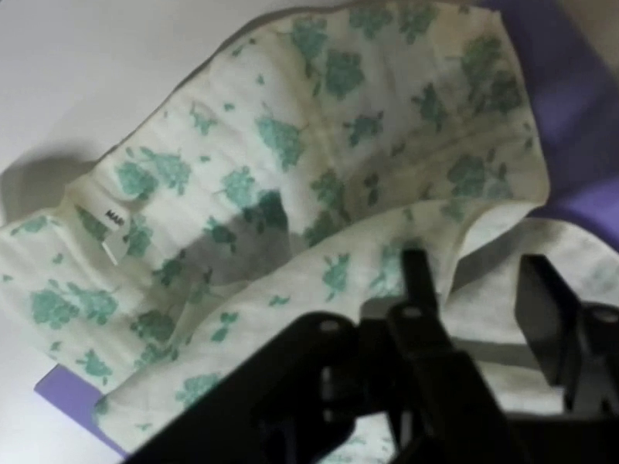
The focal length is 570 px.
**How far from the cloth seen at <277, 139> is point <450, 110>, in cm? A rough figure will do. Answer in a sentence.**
The distance separating point <450, 110> and the cloth seen at <277, 139> is roughly 5 centimetres.

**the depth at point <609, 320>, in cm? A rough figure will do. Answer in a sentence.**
The image puts point <609, 320> at a depth of 12 centimetres.

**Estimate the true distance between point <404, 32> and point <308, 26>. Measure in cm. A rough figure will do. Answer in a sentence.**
Point <308, 26> lies at a distance from point <404, 32> of about 3 centimetres.

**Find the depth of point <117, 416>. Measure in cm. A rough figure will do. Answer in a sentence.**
From the viewpoint of this photo, point <117, 416> is 18 centimetres away.

